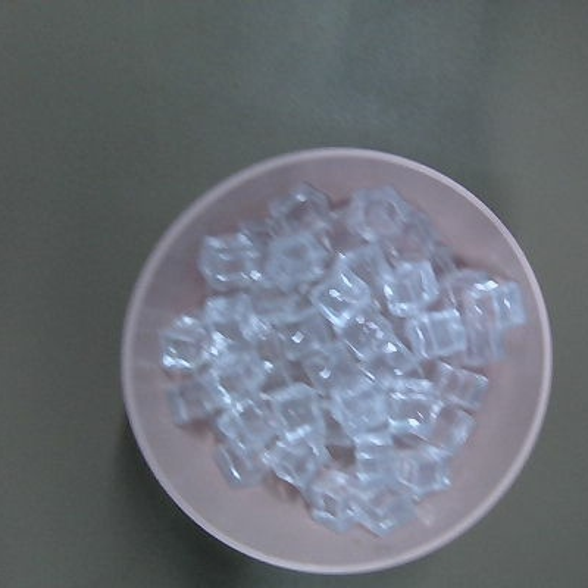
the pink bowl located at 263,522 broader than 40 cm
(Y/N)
N.
